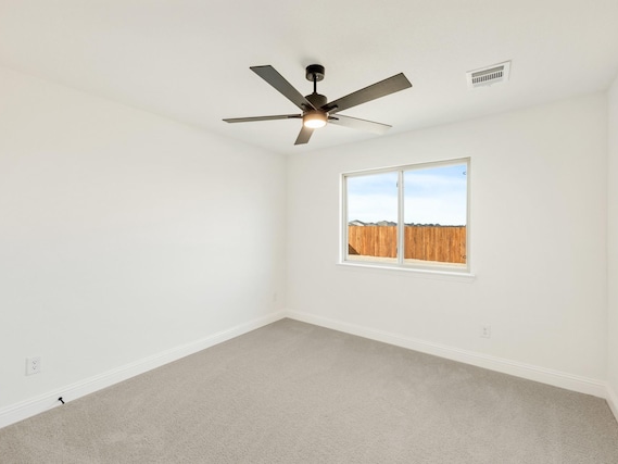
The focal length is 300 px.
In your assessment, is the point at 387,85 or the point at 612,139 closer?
the point at 387,85

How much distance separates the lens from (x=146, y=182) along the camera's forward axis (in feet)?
9.27

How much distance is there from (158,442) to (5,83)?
8.53 feet

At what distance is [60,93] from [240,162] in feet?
6.09

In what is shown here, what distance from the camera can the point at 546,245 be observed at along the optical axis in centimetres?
269

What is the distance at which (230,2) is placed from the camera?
4.82 ft

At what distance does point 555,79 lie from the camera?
7.40 ft

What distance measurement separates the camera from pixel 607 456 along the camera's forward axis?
1.85 metres

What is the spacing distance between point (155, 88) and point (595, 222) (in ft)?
12.0

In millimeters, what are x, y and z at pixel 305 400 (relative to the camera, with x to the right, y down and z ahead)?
(-29, 1325, 2387)

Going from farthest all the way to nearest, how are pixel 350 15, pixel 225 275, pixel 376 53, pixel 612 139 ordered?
pixel 225 275, pixel 612 139, pixel 376 53, pixel 350 15

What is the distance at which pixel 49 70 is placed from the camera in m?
2.06

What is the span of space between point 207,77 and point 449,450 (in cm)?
294

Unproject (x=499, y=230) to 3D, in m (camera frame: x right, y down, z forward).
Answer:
(1.79, -0.01, 2.92)

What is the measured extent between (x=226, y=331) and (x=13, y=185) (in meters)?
2.42

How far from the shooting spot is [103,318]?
8.35ft

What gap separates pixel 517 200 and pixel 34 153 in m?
3.96

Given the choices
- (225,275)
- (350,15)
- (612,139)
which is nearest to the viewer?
(350,15)

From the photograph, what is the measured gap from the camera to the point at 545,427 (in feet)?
6.88

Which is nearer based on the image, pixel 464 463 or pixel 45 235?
pixel 464 463

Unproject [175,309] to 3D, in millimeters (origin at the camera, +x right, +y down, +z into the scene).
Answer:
(-1382, 796, 3093)

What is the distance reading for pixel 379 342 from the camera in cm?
359

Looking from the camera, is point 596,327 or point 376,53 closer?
point 376,53
